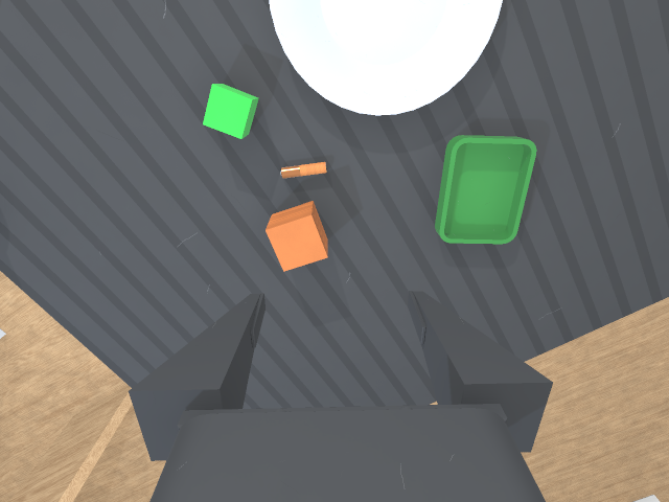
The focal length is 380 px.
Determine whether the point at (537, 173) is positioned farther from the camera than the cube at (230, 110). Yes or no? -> yes
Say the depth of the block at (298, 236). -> approx. 35.4 cm
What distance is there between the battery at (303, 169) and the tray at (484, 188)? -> approx. 18.3 cm
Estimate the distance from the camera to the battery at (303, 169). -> approx. 36.4 cm
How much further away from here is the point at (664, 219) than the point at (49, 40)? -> approx. 7.9 cm
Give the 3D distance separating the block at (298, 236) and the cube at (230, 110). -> approx. 12.4 cm
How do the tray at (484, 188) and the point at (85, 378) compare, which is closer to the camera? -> the tray at (484, 188)
